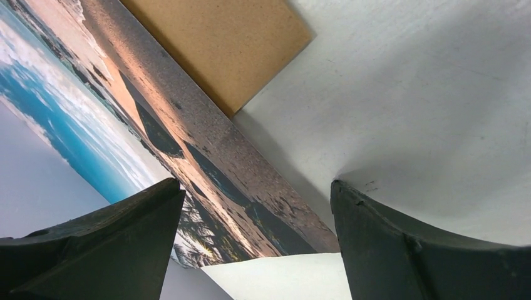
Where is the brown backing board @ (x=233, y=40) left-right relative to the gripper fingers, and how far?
left: 1.0 cm
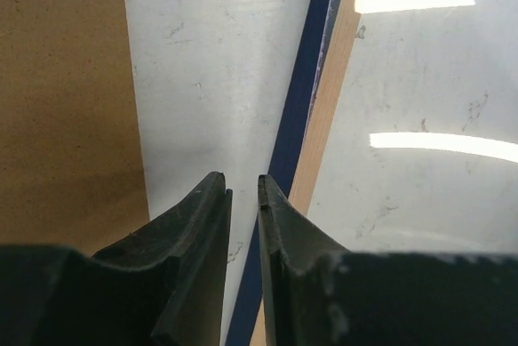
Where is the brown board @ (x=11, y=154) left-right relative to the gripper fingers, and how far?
left: 7.4 cm
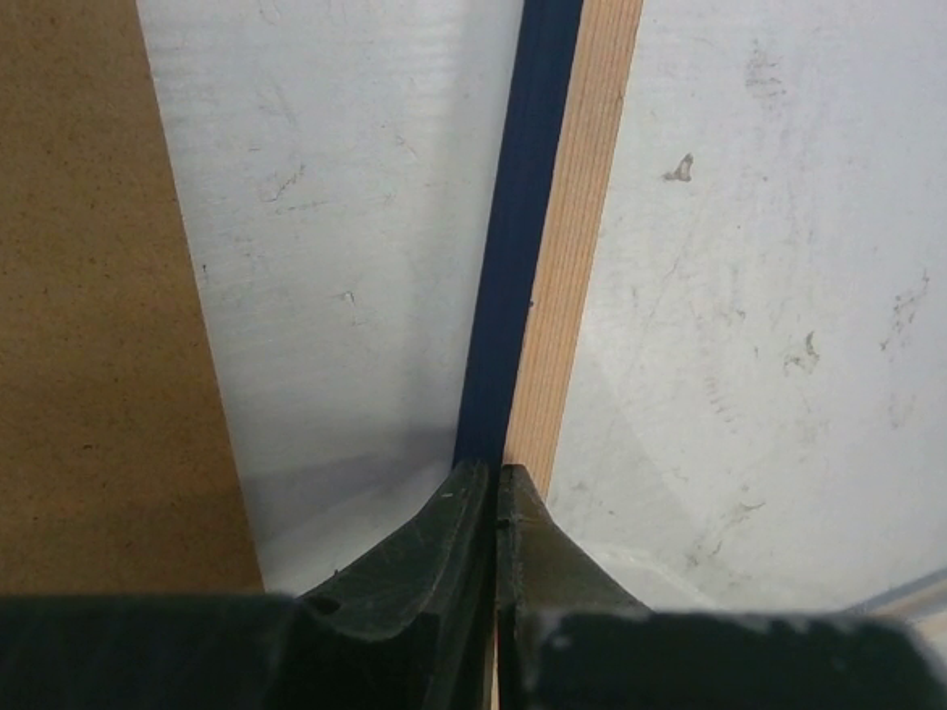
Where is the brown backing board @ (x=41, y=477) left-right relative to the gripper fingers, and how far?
left: 7.1 cm
